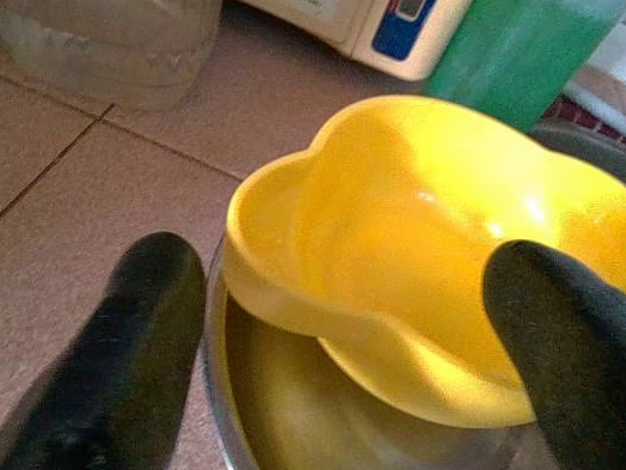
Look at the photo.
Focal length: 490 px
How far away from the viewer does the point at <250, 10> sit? About 270 mm
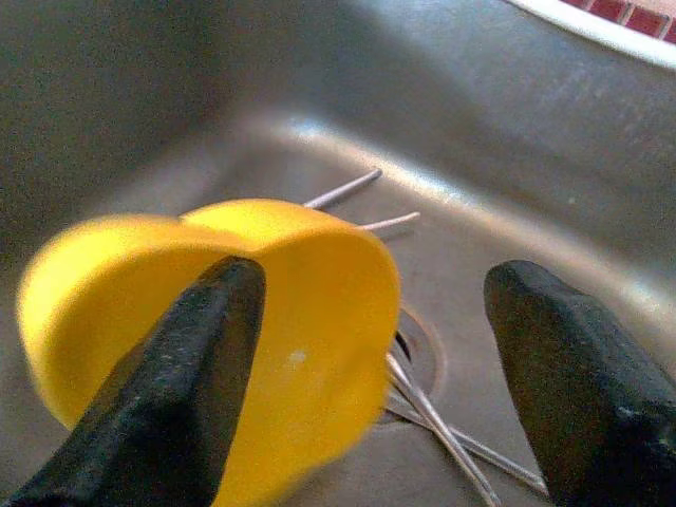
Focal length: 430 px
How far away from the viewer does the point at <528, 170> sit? About 280 mm
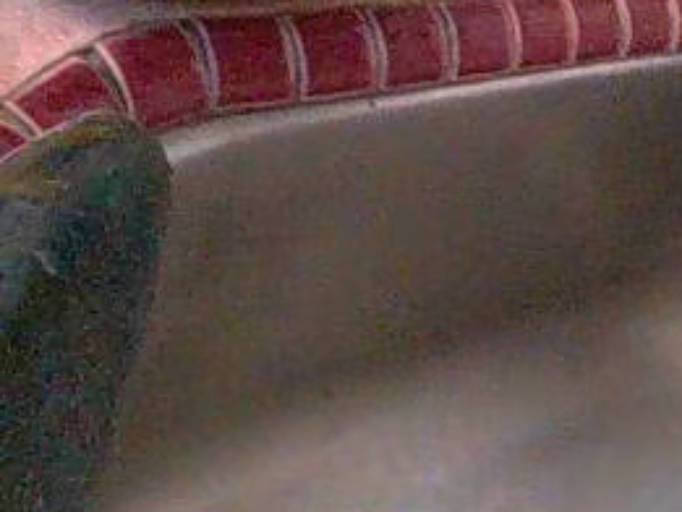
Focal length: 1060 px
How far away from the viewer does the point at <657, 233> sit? About 348 mm
